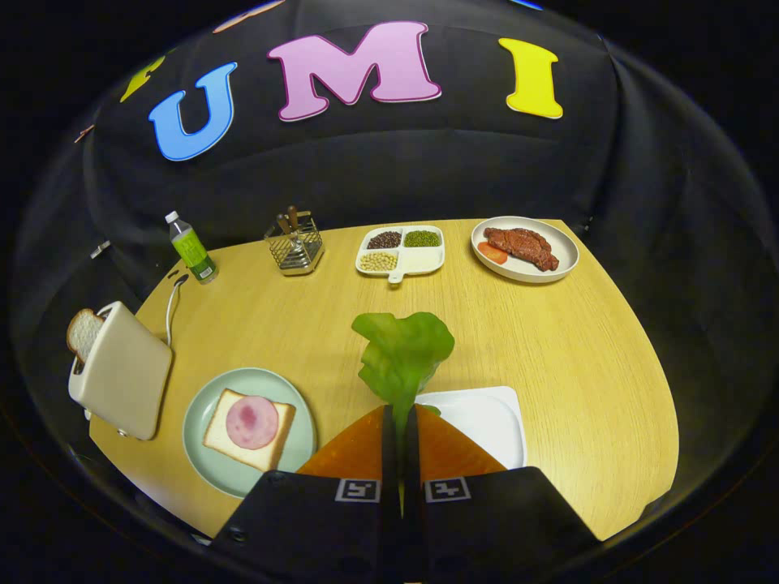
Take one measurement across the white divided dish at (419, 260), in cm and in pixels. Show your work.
Real size ≈ 16.6 cm
Edges: (357, 254), (444, 254)
Apparent size = 444 - 357 = 87 px
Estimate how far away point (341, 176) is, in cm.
56.2
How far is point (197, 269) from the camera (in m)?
0.502
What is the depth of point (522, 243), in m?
0.434
